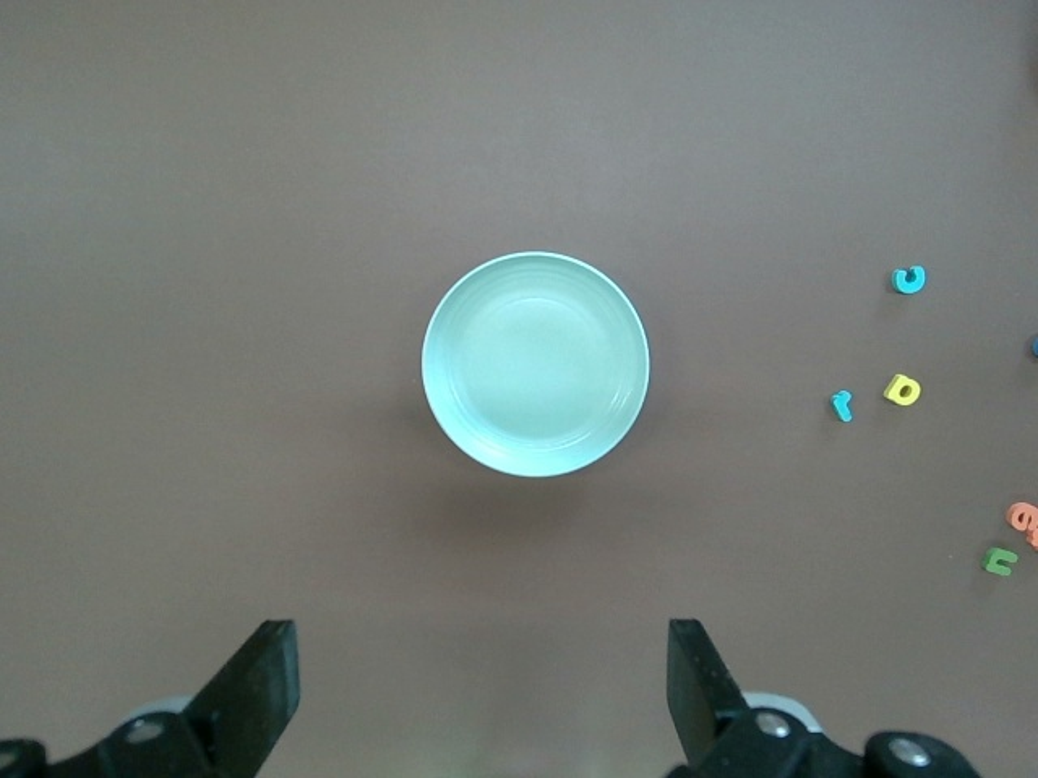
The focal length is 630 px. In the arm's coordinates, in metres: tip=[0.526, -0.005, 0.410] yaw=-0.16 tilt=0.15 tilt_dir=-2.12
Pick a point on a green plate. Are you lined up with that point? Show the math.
Green plate: pixel (536, 365)
Going straight down, the gripper lands at: (538, 360)
Offset right in the picture ≈ -0.002 m
Offset up in the picture ≈ -0.004 m
Picture right, in the arm's axes = (cos(yaw), sin(yaw)) = (cos(-0.16), sin(-0.16)) = (0.987, -0.159)
Picture up, in the arm's axes = (-sin(yaw), cos(yaw)) = (0.159, 0.987)
Move = offset right × picture right + offset up × picture up = -0.002 × (0.987, -0.159) + (-0.004) × (0.159, 0.987) = (-0.003, -0.004) m
Goal = tip + move = (0.526, -0.005) + (-0.003, -0.004) = (0.523, -0.009) m
Length of the move = √((-0.003)² + (-0.004)²) = 0.005 m
Lined up (within 0.02 m)? 0.005 < 0.02, so yes
